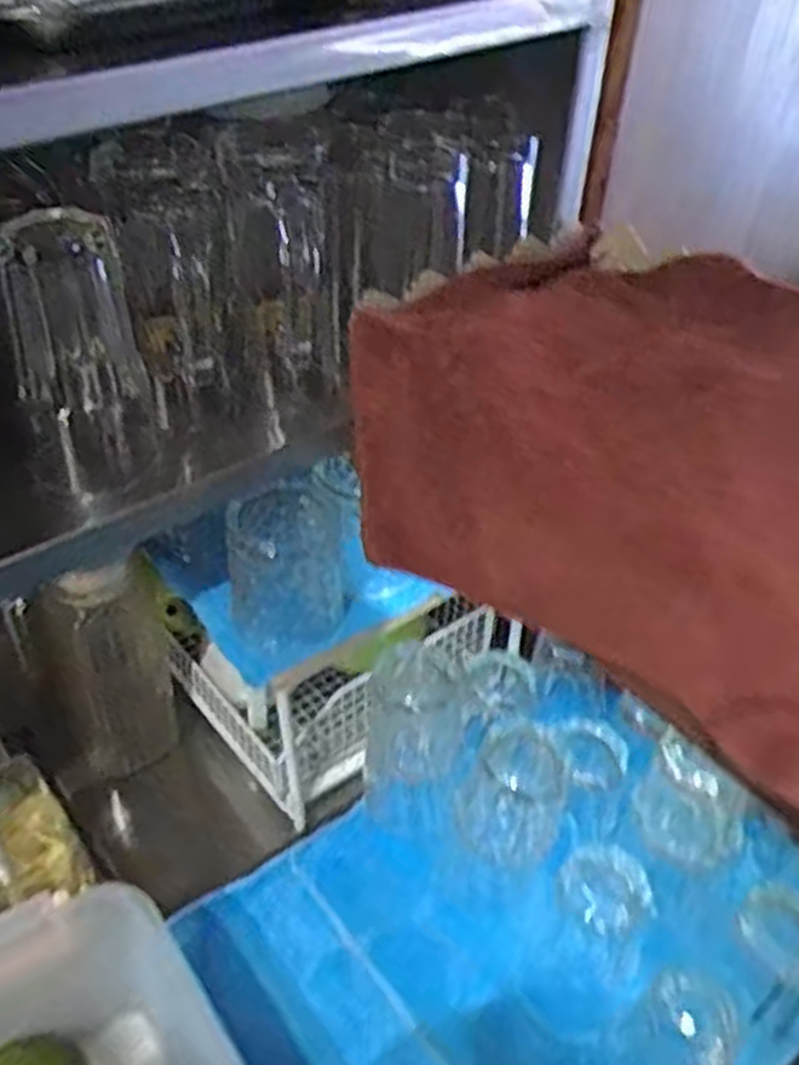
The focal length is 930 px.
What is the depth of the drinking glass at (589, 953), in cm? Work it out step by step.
Edge pixels: (607, 845), (569, 1038)
True span: about 13.8 cm
Span in pixels = sqrt((607 - 569)^2 + (1038 - 845)^2) = 197 px
Distance from the camera = focal length * true span / span in pixels = 930 * 13.8 / 197 = 65.1 cm
